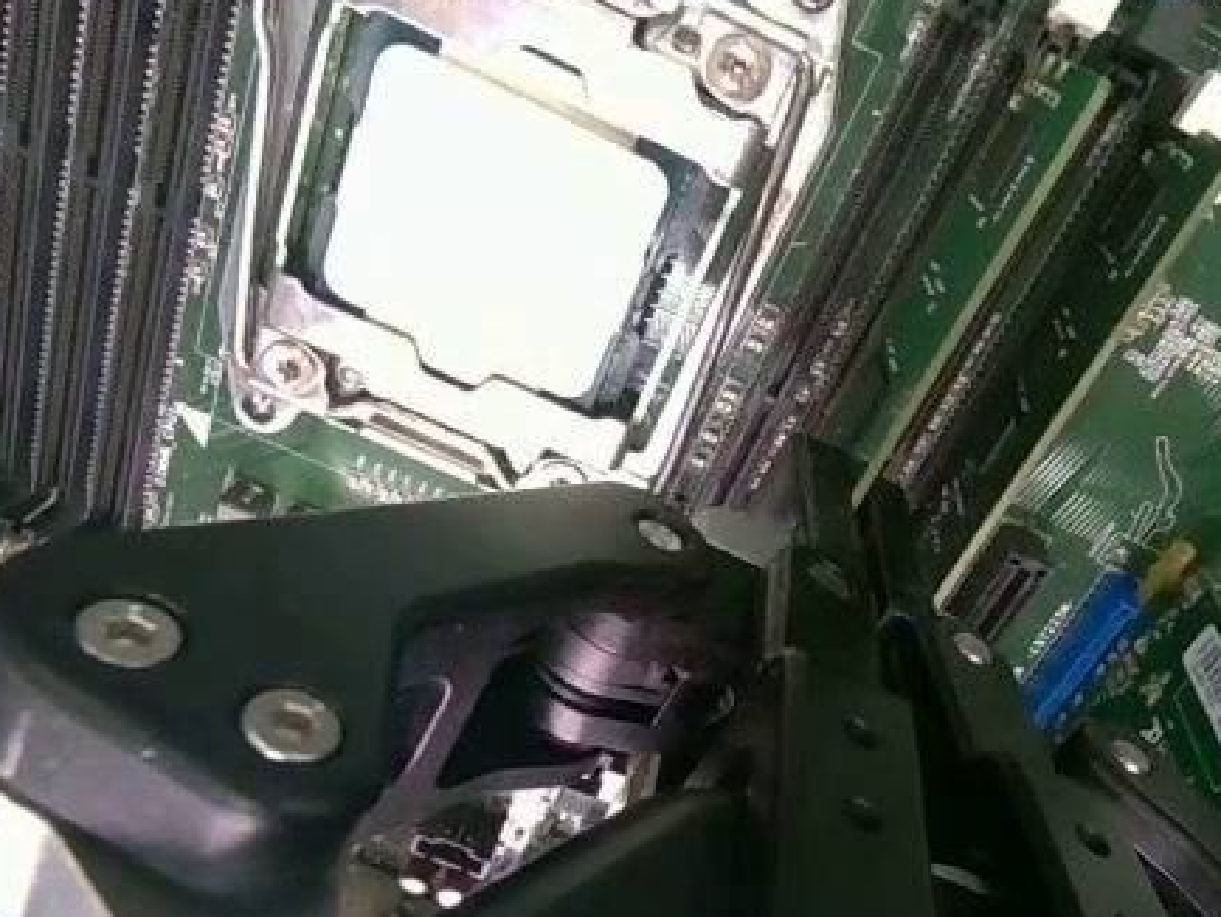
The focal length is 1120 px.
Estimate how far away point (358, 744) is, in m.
0.074
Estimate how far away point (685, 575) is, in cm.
11.7
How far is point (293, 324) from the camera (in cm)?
17.0
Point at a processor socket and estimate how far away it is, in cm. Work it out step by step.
Position in the image: (555, 147)
Opposite edges: (282, 159), (780, 238)
Size in the image = sqrt((780 - 282)^2 + (238 - 159)^2) = 504 px
Real size: about 7.2 cm
Distance = focal length * real size / size in the image = 1120 * 7.2 / 504 = 16.0 cm
